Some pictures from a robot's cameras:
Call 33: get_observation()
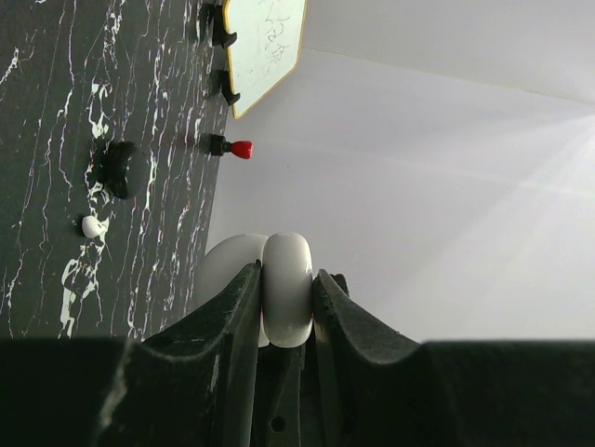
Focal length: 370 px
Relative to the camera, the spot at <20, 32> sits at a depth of 19 centimetres.
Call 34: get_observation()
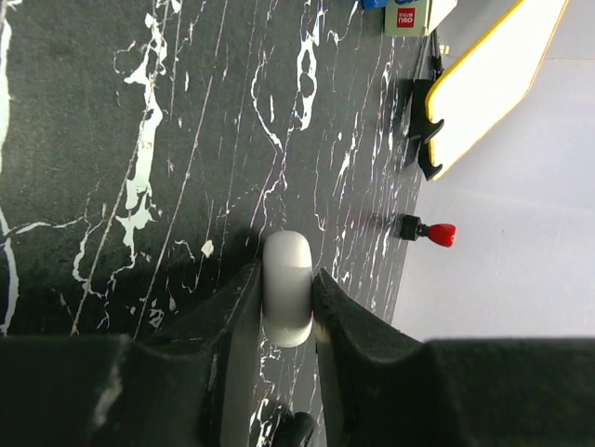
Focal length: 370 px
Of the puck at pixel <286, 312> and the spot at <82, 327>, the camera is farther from the puck at pixel <286, 312>.
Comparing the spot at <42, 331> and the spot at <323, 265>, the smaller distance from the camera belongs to the spot at <42, 331>.
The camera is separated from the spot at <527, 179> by 63 centimetres.
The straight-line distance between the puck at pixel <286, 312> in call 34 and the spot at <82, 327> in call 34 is 7 centimetres.
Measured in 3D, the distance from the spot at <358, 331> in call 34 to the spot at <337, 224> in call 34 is 19 centimetres.
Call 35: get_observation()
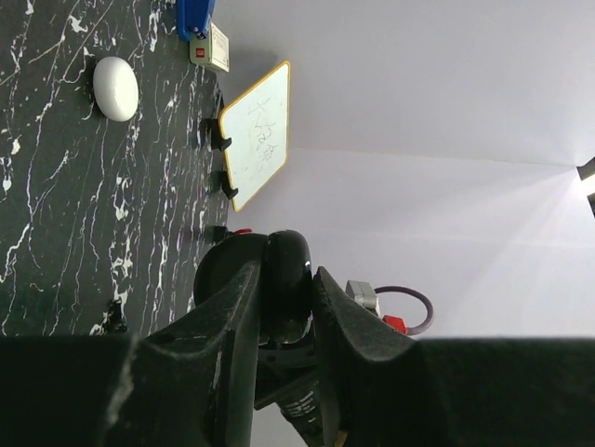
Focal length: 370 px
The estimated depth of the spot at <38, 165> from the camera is 22 centimetres.
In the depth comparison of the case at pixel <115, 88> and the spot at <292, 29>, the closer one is the case at pixel <115, 88>.
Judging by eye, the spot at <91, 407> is 3 centimetres from the camera.
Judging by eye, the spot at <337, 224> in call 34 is 27 centimetres from the camera.
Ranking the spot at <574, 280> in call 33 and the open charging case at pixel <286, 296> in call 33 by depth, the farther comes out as the spot at <574, 280> in call 33.
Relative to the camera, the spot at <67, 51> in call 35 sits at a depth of 25 centimetres.
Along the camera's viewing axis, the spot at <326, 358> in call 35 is 9 centimetres out.
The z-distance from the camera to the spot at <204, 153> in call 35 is 65 centimetres.
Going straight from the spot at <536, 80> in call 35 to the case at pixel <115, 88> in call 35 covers 81 centimetres.
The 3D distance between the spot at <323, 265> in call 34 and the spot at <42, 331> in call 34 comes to 19 centimetres.
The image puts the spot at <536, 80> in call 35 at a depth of 74 centimetres.
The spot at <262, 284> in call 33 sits 14 centimetres from the camera.
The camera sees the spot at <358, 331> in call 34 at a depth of 8 centimetres.
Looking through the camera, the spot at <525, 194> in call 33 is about 87 centimetres away.
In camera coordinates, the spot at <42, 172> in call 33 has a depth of 22 centimetres.
